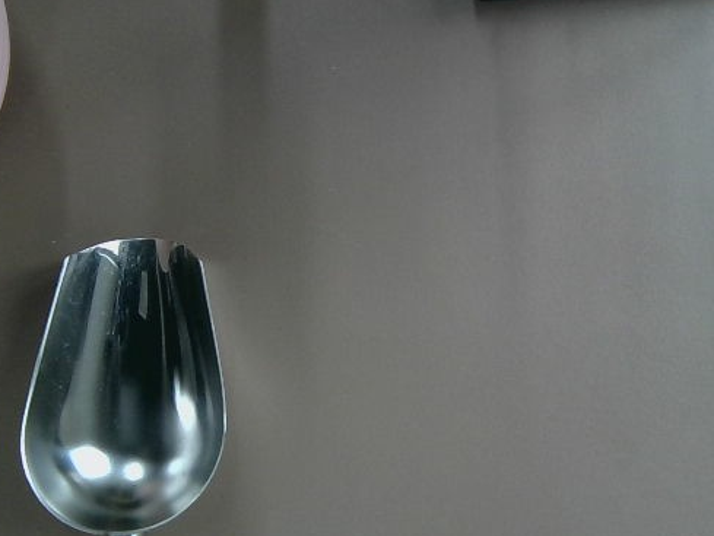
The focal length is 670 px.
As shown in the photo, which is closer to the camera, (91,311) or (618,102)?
(91,311)

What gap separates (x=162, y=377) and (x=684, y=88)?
0.326 meters

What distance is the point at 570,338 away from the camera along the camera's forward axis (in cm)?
37.3

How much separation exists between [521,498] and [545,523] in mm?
19

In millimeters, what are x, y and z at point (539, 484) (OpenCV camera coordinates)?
(102, 121, 370)

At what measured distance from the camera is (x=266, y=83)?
14.73 inches

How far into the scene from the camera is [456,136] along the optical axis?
0.376m

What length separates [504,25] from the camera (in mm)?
378

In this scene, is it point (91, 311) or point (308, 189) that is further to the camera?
point (308, 189)

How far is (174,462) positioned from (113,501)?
3.3 cm

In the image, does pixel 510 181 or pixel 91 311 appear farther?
pixel 510 181

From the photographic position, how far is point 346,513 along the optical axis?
36.7cm

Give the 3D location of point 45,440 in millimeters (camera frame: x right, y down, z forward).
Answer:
(-151, 84, 329)

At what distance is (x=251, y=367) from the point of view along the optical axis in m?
0.369

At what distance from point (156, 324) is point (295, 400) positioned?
0.275ft

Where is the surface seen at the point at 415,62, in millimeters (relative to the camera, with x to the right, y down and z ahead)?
(32, -113, 376)

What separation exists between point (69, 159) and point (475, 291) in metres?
0.231

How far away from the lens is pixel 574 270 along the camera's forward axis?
0.374 metres

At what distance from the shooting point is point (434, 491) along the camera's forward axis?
1.208 ft

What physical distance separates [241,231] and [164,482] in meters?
0.136

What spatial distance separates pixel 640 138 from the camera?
0.378 metres
